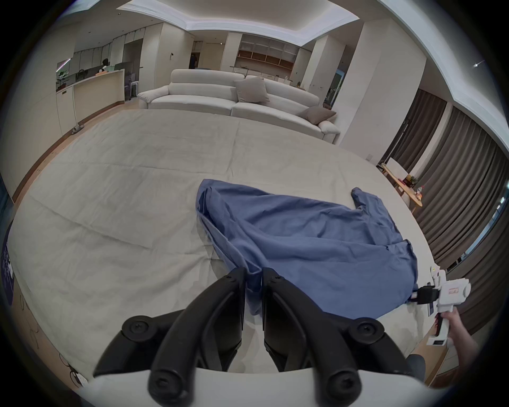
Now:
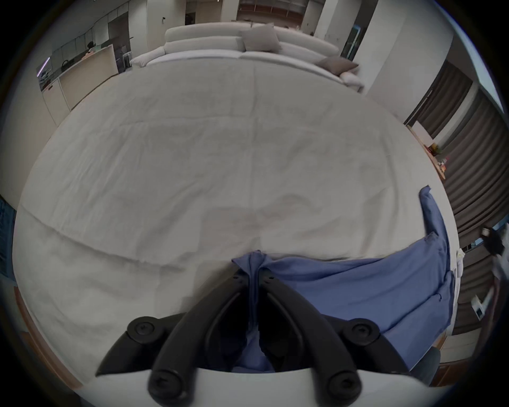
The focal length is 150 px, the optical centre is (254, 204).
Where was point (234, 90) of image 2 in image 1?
[218, 151]
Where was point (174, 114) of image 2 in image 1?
[176, 167]
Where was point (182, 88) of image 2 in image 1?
[182, 145]
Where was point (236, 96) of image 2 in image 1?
[219, 157]
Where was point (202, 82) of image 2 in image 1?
[196, 141]
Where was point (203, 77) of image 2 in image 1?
[197, 136]
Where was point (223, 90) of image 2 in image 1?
[210, 151]
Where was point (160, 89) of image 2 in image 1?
[165, 142]
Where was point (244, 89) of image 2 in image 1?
[225, 151]
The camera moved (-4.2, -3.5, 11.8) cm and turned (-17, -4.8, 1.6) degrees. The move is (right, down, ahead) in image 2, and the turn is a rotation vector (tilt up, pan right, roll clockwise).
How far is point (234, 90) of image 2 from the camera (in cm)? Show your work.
In image 1: (218, 151)
Lens distortion: too large to triangulate
Depth by eye: about 26.9 cm
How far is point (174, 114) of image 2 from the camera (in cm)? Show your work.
In image 1: (176, 167)
Lens distortion: too large to triangulate
Depth by eye: about 20.6 cm
